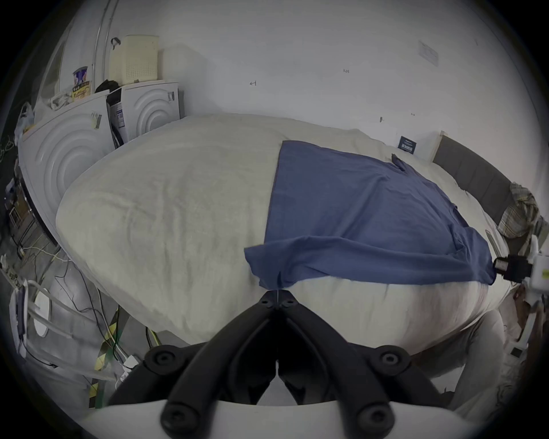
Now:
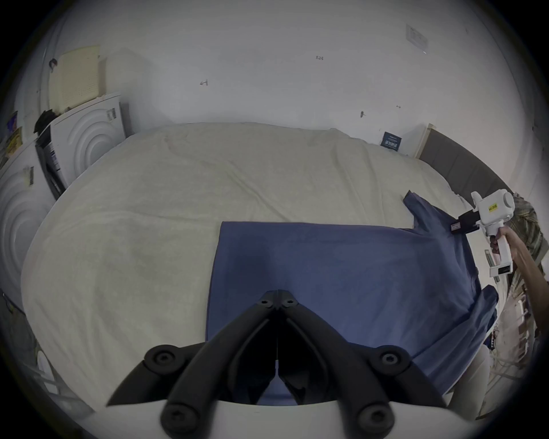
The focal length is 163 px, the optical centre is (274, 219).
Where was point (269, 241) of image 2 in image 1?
[308, 159]
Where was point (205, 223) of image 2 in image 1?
[270, 150]
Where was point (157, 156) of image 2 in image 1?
[223, 125]
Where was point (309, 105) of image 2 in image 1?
[337, 109]
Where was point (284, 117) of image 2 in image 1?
[316, 117]
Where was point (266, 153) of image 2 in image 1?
[304, 133]
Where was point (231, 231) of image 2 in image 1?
[286, 153]
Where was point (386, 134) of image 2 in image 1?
[402, 138]
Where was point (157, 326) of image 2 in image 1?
[238, 178]
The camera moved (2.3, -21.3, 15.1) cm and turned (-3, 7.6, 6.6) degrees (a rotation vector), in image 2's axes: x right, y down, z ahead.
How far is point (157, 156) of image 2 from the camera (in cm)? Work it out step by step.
Match in image 1: (223, 125)
Lens distortion: too large to triangulate
Depth: about 41.1 cm
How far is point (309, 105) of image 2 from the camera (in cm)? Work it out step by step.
Match in image 1: (337, 109)
Lens distortion: too large to triangulate
Depth: about 79.3 cm
